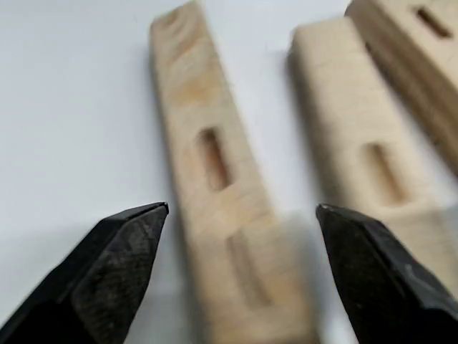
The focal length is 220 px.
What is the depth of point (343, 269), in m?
0.072
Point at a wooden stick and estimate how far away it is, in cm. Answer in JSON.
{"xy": [252, 297], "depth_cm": 7.7}
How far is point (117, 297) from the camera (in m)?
0.062
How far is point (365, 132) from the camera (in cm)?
10.7
